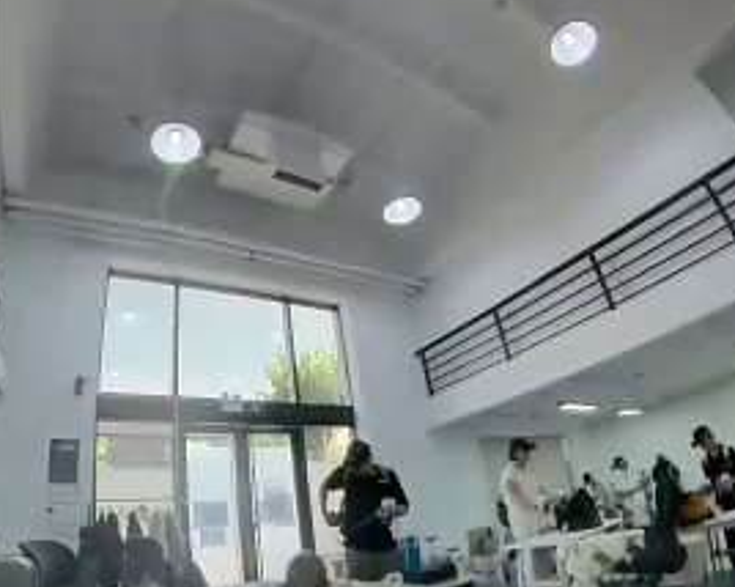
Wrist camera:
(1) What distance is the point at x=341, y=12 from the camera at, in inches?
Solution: 175.2
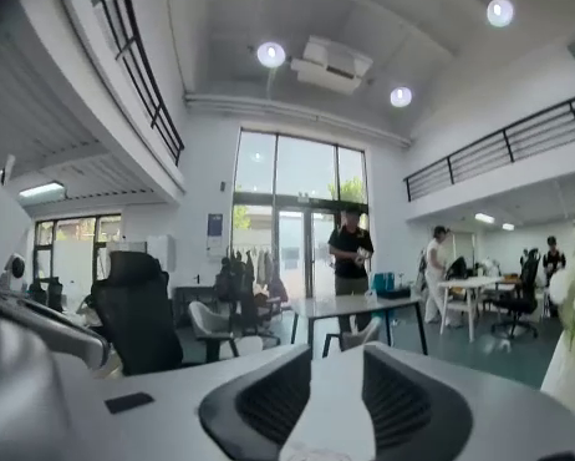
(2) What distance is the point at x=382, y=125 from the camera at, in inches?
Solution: 198.2
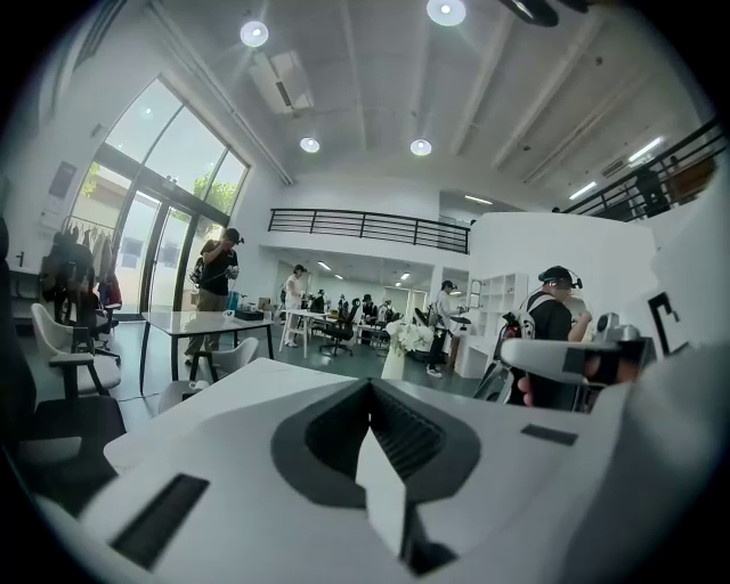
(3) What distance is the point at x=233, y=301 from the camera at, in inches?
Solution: 117.6
